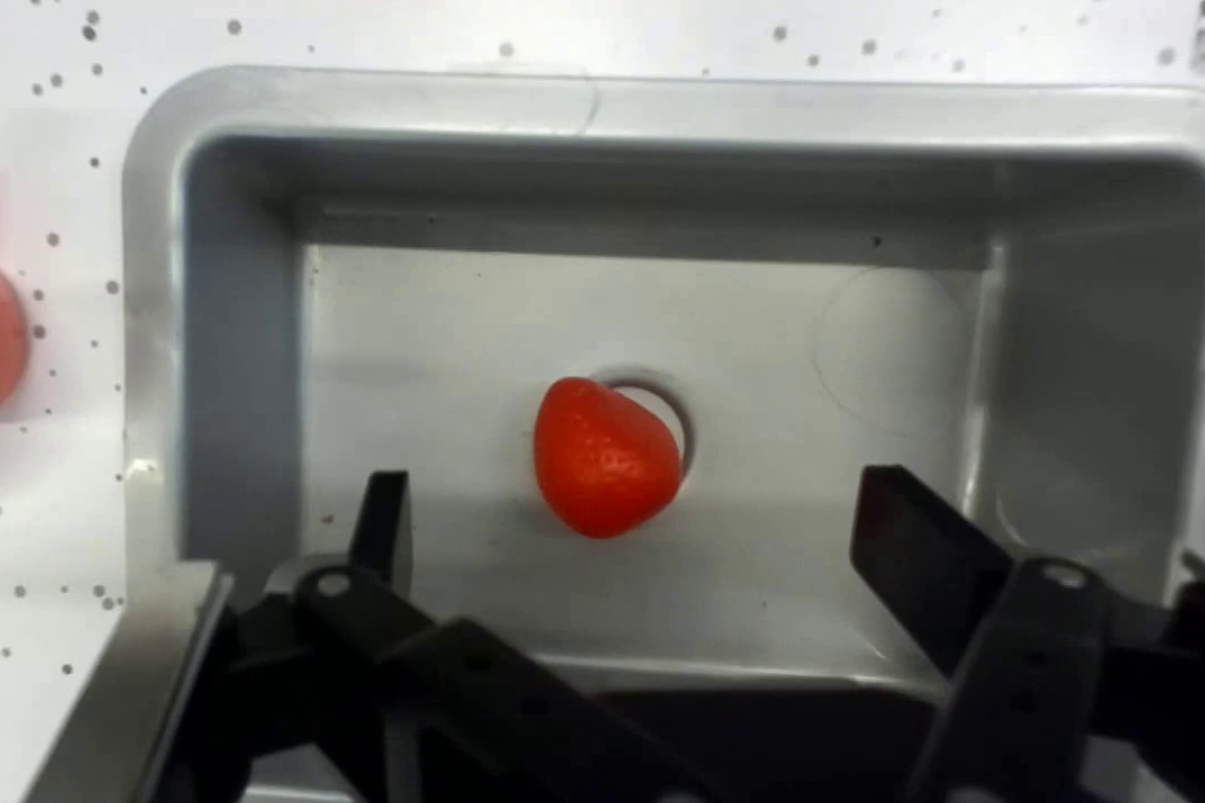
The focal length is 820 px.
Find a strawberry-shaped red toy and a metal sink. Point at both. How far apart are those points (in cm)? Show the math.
Strawberry-shaped red toy: at (602, 462), depth: about 22.2 cm
Metal sink: at (152, 316), depth: about 19.8 cm
Gap across the image: about 11.7 cm
Depth gap = 22.2 - 19.8 = 2.4 cm
Straight-line distance = sqrt(gap across the image^2 + depth gap^2) = sqrt(11.7^2 + 2.4^2) = 11.9 cm
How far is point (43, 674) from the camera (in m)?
0.220
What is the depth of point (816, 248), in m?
0.245
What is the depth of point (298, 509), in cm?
27.1
